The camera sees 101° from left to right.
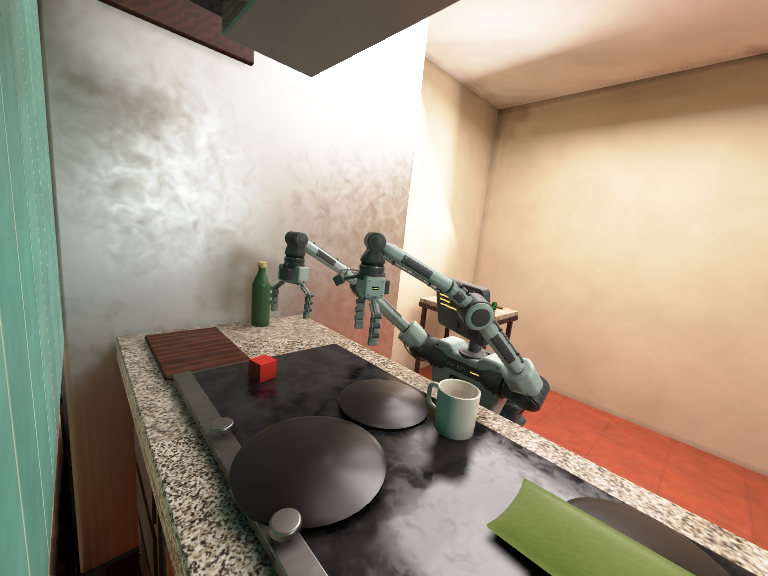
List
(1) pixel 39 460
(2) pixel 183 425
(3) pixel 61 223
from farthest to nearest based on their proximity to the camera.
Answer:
(3) pixel 61 223, (2) pixel 183 425, (1) pixel 39 460

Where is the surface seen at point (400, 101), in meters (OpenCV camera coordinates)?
(0.087, -0.983, 1.670)

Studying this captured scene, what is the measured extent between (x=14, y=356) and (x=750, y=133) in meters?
3.49

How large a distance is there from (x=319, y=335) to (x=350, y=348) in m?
0.17

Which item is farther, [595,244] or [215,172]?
[595,244]

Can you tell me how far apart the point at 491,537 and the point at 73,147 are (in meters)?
1.35

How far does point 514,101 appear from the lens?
10.229 ft

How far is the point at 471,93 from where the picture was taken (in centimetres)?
298.1

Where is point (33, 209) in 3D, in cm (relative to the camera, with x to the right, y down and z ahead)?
(-49.9, -11.2, 45.1)

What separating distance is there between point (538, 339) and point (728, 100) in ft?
7.27

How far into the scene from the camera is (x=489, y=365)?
3.407ft

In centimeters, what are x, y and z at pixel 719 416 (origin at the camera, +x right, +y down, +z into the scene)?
(241.9, 92.6, 228.3)

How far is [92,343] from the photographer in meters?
1.00

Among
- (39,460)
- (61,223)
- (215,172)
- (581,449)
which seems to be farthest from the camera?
(581,449)

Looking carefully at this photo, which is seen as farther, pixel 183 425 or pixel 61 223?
pixel 61 223

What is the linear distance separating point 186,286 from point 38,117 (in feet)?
2.06

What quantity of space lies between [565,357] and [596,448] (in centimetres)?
91.3

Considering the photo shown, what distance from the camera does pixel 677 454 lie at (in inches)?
89.66

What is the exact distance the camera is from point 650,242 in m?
2.51

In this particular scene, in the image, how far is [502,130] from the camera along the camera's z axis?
332.5cm

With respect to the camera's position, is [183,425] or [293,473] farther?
[183,425]

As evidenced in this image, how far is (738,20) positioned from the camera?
180.6 centimetres

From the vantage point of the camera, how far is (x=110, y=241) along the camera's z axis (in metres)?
0.99
